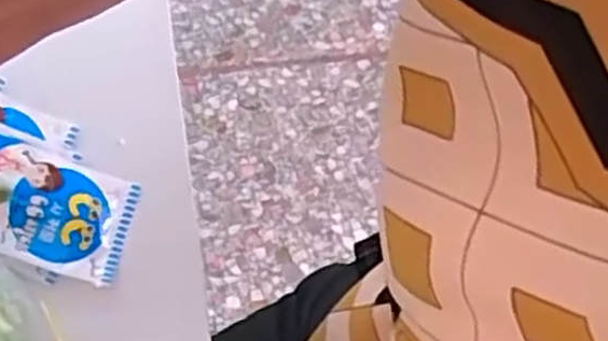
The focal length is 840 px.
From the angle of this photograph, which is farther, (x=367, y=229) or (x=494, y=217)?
(x=367, y=229)

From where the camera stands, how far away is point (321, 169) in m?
1.311

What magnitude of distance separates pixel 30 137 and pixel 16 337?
0.118 meters

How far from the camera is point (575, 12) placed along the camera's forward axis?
0.230 meters

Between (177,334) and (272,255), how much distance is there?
2.552 feet

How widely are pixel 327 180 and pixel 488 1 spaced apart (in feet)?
3.483

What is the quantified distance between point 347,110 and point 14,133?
972mm

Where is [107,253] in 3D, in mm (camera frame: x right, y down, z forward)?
(-104, 44, 432)

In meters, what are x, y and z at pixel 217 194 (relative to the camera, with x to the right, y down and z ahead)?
(-0.133, 0.036, 1.257)

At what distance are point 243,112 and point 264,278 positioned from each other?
0.307 metres

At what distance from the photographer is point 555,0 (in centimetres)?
23.2

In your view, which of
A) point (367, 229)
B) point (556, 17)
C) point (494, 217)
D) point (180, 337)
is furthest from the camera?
point (367, 229)

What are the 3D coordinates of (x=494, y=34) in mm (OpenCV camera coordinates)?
(51, -38, 243)

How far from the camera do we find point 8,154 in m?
0.434

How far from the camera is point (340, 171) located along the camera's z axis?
4.302 feet

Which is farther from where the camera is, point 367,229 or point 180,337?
point 367,229

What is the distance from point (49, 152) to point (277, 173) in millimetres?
851

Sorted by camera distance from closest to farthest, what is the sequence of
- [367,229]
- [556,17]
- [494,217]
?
1. [556,17]
2. [494,217]
3. [367,229]

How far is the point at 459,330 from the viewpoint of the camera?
0.915ft

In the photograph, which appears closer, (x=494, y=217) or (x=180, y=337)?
(x=494, y=217)

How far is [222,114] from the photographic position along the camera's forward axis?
1355 millimetres

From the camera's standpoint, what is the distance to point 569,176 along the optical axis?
0.808ft

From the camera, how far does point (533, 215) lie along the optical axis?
0.840 feet
